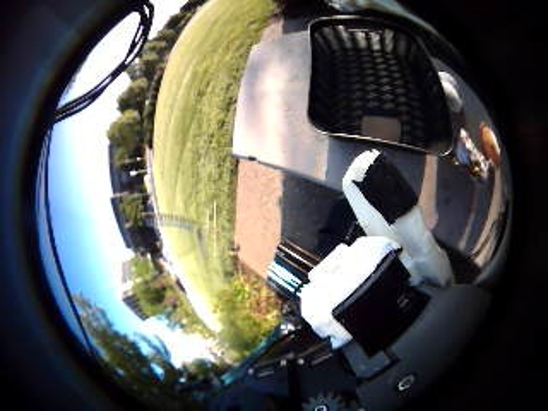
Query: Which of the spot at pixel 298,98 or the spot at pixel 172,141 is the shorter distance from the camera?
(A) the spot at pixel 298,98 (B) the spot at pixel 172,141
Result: (A)
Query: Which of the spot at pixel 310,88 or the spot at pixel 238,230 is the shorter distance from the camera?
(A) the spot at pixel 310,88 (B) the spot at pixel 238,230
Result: (A)
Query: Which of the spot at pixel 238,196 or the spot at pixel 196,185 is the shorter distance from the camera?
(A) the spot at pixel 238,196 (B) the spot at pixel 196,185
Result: (A)
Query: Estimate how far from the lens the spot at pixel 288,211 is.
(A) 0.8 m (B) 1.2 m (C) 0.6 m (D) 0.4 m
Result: (B)
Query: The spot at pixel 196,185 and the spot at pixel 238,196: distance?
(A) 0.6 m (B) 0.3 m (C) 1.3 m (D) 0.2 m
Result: (C)
